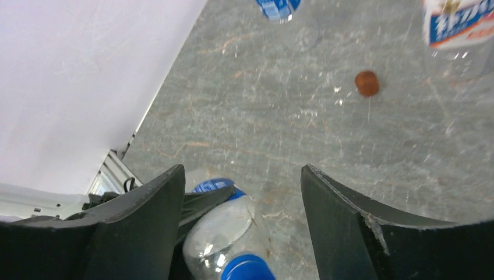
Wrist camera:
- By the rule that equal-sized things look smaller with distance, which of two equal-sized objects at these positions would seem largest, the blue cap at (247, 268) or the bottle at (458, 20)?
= the blue cap
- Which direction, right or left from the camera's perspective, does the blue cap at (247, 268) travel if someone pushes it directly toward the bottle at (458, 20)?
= right
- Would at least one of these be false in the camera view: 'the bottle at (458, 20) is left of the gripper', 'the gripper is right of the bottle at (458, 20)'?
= yes
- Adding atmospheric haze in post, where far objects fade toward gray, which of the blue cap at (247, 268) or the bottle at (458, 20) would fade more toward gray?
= the bottle
